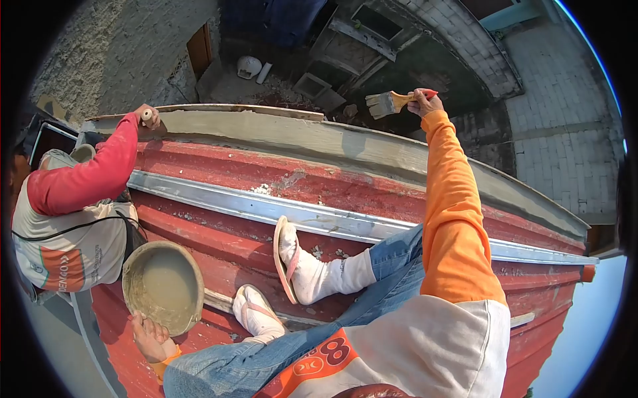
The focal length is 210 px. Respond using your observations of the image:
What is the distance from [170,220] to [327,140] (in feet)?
1.90

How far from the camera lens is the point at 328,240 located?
565mm

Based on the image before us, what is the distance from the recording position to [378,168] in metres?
0.56

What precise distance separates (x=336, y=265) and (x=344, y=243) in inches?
3.72

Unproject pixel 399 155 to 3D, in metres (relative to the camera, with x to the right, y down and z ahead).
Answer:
(0.223, -0.142, 0.545)

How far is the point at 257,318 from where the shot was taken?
458mm

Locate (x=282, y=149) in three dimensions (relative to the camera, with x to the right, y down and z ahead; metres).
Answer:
(-0.116, -0.159, 0.569)

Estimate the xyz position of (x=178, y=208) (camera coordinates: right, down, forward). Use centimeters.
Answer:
(-48.9, 1.2, 57.0)

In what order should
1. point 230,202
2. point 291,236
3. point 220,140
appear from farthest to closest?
1. point 220,140
2. point 230,202
3. point 291,236

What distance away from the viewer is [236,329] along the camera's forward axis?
53.7 cm

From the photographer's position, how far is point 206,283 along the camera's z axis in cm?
56.5

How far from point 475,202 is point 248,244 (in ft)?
1.83

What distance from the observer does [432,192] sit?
13.15 inches

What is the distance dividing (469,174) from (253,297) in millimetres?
590

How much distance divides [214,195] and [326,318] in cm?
48.9

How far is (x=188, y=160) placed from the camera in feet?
1.83

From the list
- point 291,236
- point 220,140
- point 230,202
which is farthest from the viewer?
point 220,140

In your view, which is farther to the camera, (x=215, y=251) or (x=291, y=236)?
(x=215, y=251)

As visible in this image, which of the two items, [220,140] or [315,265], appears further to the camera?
[220,140]

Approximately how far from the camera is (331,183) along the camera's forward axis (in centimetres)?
55.0

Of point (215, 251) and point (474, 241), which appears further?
point (215, 251)

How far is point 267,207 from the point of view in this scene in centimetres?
52.9

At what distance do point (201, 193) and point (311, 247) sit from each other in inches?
14.22
